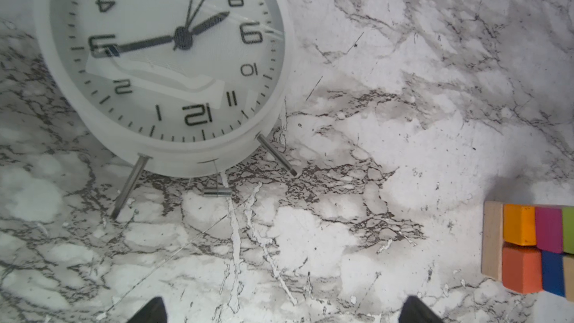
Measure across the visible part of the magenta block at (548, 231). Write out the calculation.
Actual size: about 3.1 cm
Opposite edges: (548, 207), (549, 251)
Apparent size = sqrt((549 - 548)^2 + (251 - 207)^2) = 44 px
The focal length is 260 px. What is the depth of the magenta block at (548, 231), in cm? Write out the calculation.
Depth = focal length * actual size / apparent size = 260 * 3.1 / 44 = 18.3 cm
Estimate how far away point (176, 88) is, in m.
0.117
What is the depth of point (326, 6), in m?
0.189
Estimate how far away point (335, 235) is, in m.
0.186
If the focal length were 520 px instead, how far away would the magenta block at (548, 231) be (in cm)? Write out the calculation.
Depth = focal length * actual size / apparent size = 520 * 3.1 / 44 = 36.6 cm
